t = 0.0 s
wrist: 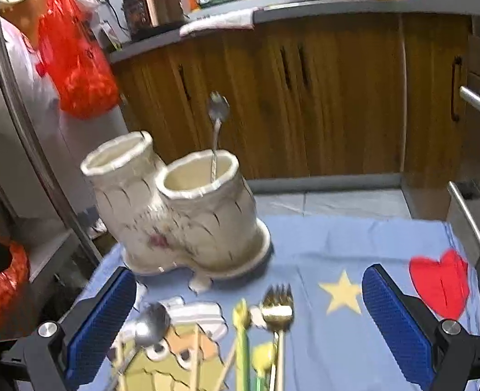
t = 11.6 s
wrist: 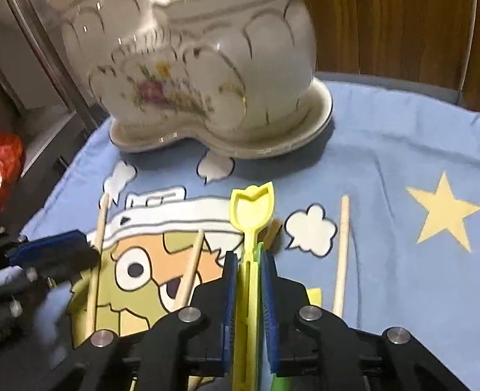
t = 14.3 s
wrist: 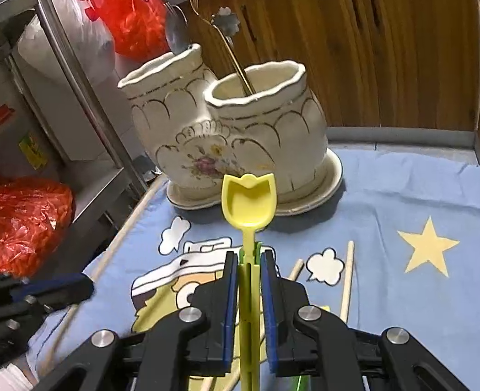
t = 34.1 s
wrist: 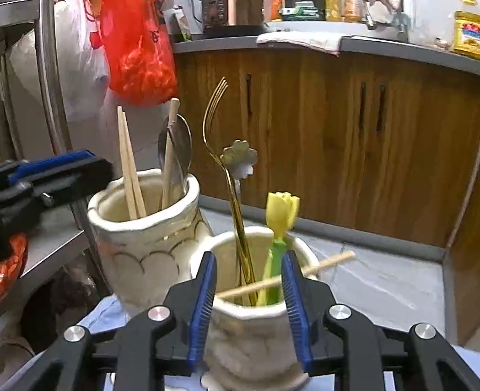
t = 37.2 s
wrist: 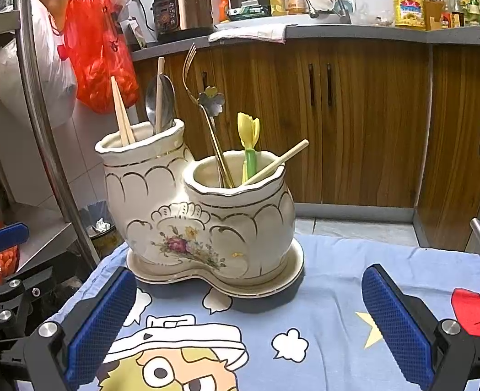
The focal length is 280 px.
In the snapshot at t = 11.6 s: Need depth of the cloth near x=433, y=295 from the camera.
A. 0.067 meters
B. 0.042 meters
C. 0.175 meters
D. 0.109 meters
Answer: D. 0.109 meters
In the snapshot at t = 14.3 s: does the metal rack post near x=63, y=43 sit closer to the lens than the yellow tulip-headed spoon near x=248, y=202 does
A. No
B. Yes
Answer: A. No
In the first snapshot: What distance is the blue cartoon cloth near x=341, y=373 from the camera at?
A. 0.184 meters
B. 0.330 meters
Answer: A. 0.184 meters
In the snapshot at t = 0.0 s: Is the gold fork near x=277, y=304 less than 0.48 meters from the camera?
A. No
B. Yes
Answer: B. Yes
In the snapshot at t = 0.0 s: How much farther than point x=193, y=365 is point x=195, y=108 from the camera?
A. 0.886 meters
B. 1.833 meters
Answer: A. 0.886 meters
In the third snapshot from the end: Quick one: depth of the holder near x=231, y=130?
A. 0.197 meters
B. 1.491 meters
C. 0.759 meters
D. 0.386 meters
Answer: A. 0.197 meters
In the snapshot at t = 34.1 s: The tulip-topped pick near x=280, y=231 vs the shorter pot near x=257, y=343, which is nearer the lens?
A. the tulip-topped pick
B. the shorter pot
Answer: B. the shorter pot
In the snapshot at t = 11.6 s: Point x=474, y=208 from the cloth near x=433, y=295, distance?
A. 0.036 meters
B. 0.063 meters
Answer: B. 0.063 meters
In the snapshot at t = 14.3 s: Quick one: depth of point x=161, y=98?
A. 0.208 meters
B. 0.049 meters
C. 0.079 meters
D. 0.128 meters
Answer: A. 0.208 meters
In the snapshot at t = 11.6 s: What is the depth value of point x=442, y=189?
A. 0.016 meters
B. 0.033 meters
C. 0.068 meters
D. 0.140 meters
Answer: D. 0.140 meters
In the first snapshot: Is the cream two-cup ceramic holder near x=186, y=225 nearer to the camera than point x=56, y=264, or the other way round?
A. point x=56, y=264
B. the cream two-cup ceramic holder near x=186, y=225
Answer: B. the cream two-cup ceramic holder near x=186, y=225
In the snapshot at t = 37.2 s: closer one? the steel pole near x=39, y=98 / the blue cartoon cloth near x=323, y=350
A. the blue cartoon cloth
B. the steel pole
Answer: A. the blue cartoon cloth
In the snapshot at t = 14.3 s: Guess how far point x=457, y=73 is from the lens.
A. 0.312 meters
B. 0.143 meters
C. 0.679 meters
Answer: C. 0.679 meters
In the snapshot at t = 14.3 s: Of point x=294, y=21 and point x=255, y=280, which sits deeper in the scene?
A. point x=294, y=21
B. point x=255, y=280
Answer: A. point x=294, y=21
